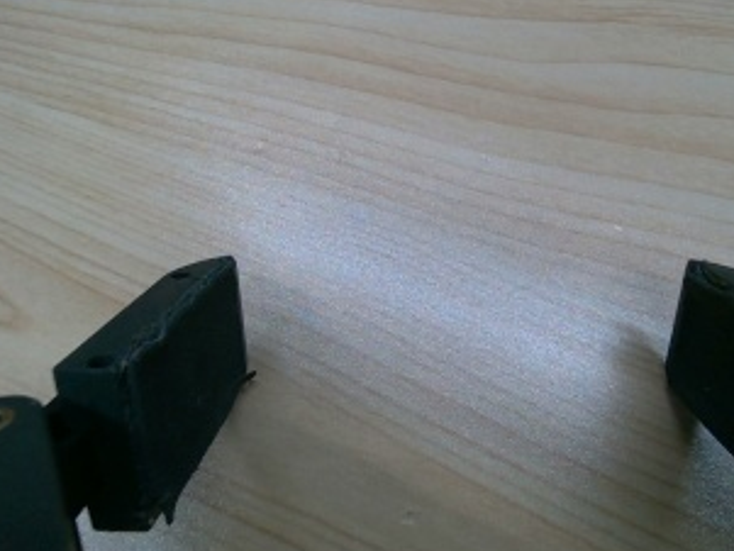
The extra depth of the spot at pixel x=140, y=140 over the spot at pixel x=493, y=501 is 42mm.
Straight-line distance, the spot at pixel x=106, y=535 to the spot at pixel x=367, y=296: 58mm.
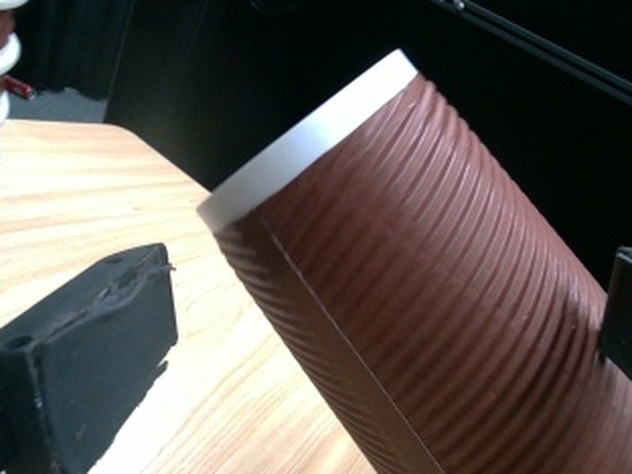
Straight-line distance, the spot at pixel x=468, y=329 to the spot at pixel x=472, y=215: 25mm.
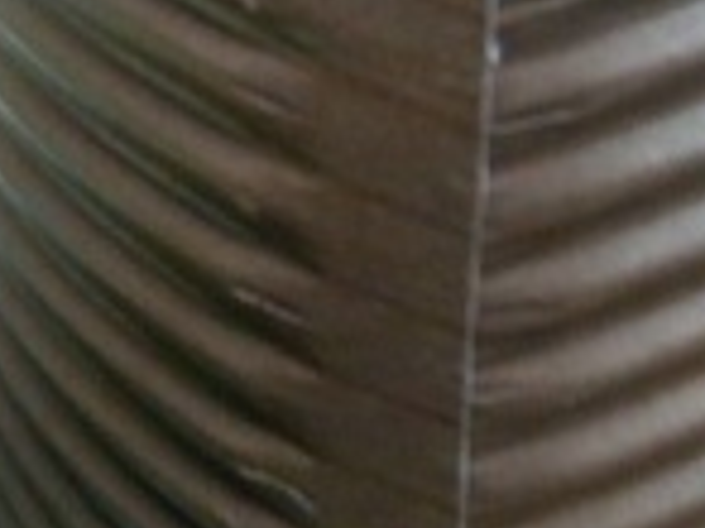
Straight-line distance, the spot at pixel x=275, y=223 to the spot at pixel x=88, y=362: 16mm.
